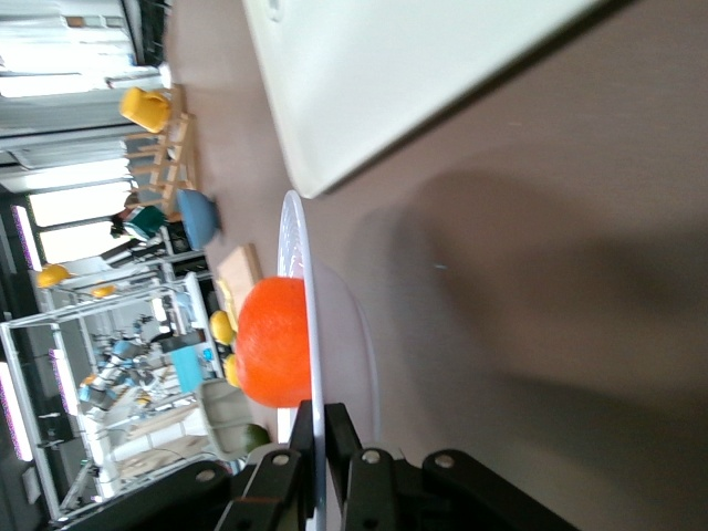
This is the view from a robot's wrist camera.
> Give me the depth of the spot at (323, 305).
18.3cm
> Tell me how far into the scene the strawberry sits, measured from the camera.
No strawberry visible
